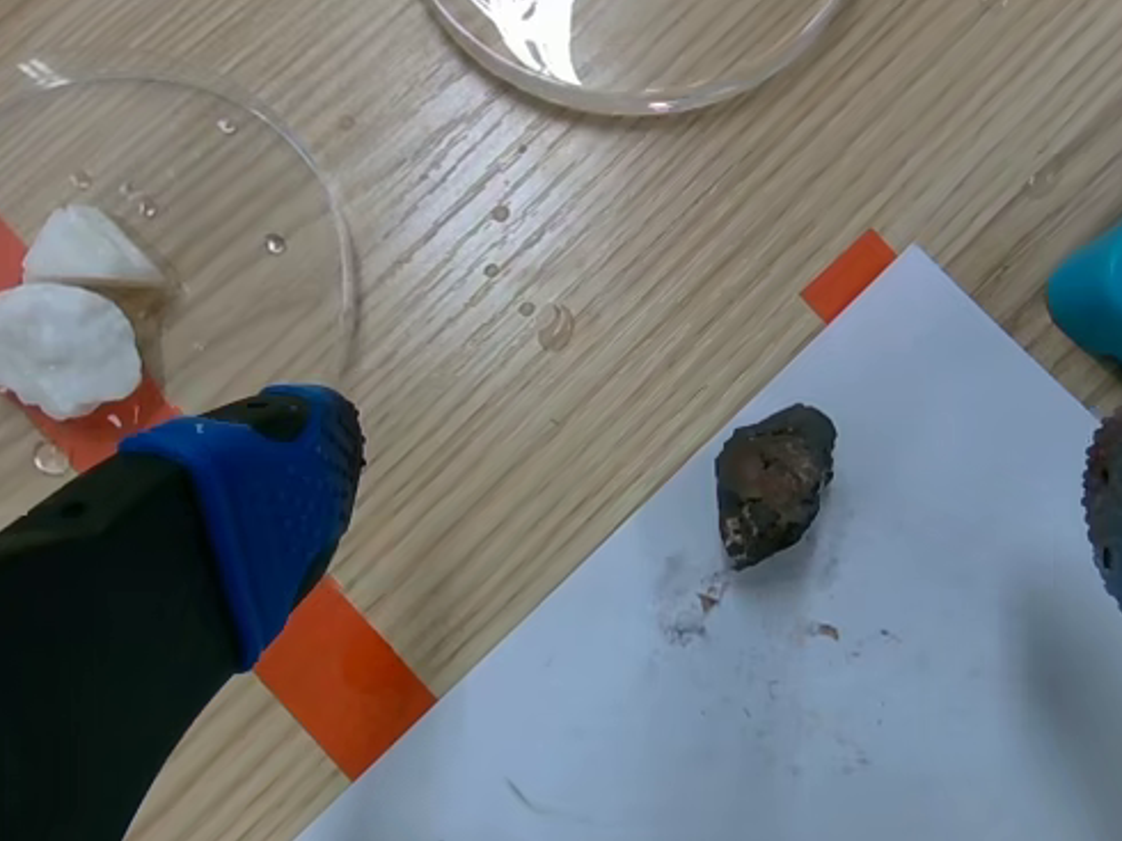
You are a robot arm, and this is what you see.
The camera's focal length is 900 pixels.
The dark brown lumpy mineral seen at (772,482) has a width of 0.020 metres.
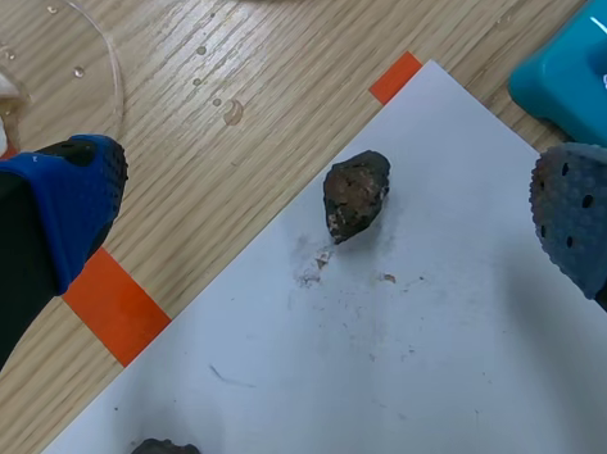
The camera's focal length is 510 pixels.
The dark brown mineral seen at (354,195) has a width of 0.017 metres.
